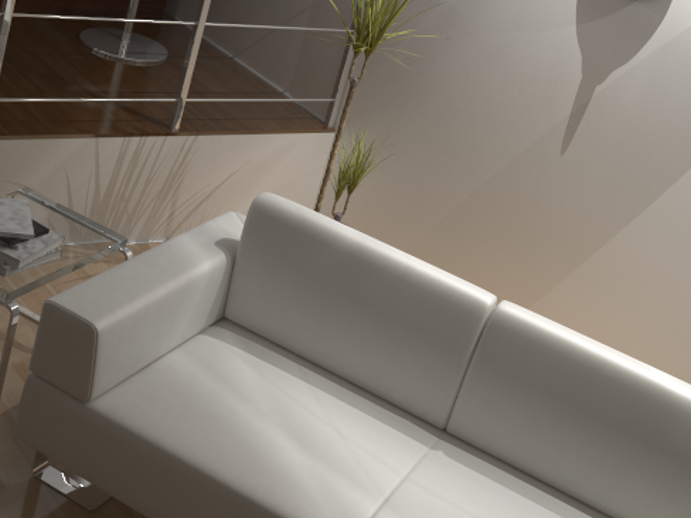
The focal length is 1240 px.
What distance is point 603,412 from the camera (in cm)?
318

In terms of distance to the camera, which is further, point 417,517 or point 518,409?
point 518,409

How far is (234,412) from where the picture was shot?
124 inches

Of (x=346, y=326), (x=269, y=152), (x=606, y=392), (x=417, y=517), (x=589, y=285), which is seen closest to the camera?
(x=417, y=517)

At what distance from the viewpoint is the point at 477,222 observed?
4.51 metres

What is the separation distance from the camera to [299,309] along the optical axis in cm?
344

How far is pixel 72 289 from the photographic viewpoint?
10.1 ft

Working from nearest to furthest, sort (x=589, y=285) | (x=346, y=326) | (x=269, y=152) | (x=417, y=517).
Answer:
(x=417, y=517) < (x=346, y=326) < (x=589, y=285) < (x=269, y=152)

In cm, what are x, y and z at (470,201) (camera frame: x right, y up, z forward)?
(45, 21, 453)

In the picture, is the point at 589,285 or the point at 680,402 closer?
the point at 680,402

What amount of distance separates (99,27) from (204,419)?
9.25 feet

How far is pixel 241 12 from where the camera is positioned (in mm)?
5462

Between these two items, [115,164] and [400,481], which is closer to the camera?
[400,481]

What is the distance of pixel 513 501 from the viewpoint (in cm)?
314

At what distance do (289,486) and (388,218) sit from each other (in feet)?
6.67

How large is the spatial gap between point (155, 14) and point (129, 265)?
278 centimetres

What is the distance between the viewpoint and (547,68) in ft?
13.8

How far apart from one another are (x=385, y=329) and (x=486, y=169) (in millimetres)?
1273

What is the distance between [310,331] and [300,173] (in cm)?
170

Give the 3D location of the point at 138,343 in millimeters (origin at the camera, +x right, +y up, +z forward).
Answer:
(-514, -203, 3145)

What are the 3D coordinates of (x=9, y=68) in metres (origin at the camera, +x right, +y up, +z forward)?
(-1.28, 0.72, 4.65)

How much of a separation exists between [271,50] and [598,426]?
8.77ft

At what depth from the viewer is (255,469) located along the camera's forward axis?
298cm
